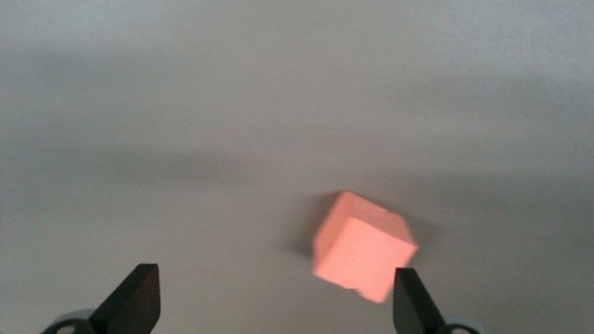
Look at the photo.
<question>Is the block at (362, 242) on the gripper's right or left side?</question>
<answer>The block at (362, 242)? right.</answer>
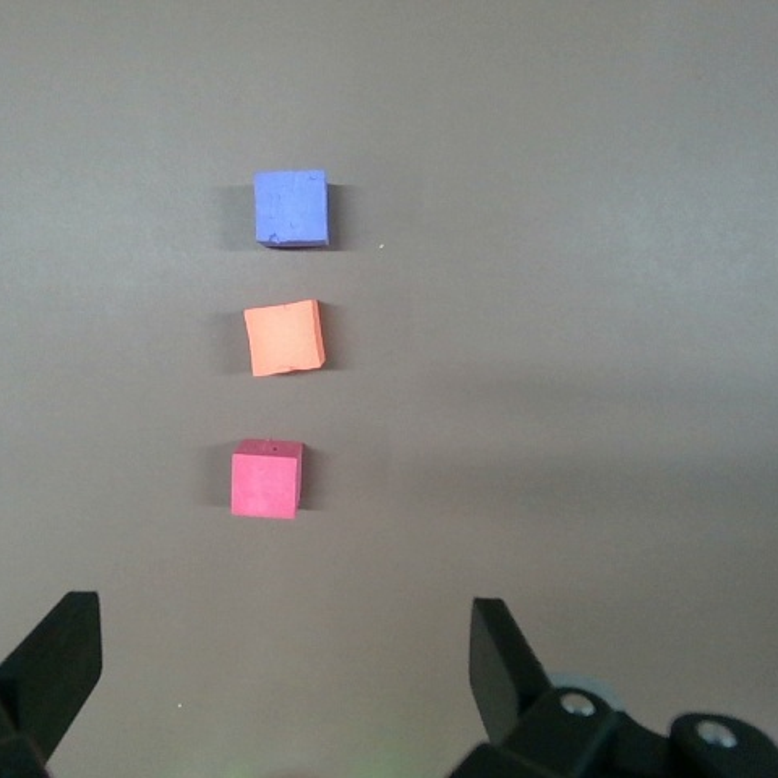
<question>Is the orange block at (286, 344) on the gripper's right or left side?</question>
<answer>The orange block at (286, 344)? left.</answer>
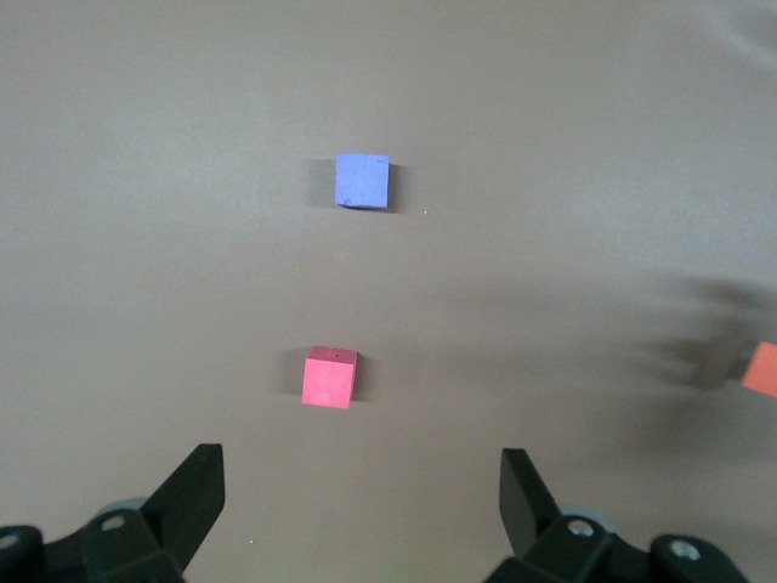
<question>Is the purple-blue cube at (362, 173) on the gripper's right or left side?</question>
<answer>The purple-blue cube at (362, 173)? left.</answer>
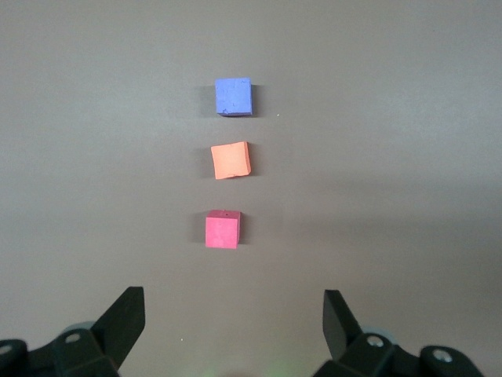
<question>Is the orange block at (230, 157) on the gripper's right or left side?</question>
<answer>The orange block at (230, 157)? left.</answer>
